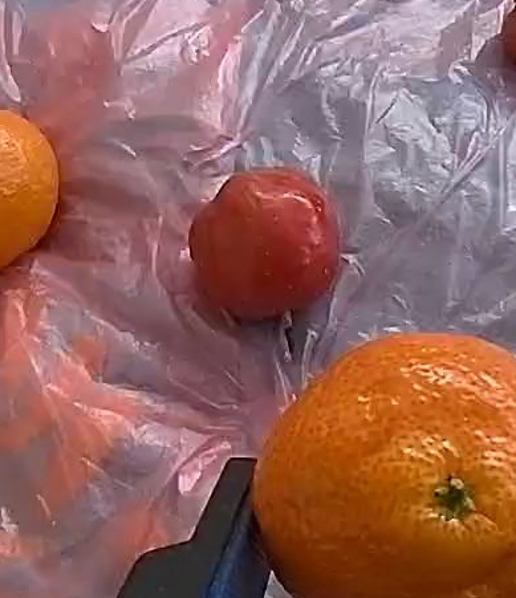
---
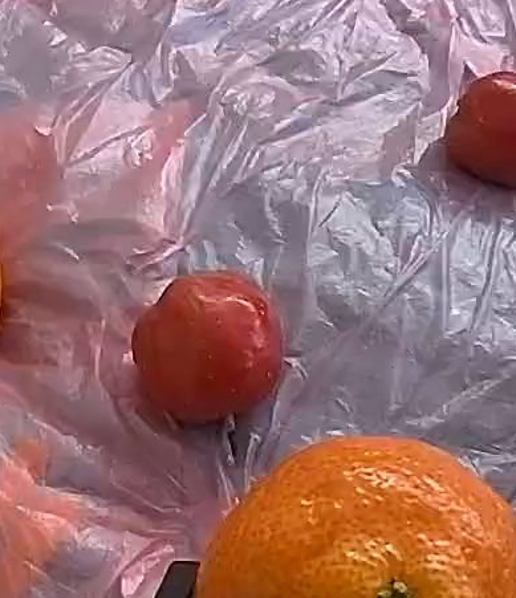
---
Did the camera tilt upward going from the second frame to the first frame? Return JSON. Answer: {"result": "no"}
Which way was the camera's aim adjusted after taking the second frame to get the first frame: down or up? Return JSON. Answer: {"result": "down"}
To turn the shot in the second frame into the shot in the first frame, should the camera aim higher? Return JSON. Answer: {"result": "no"}
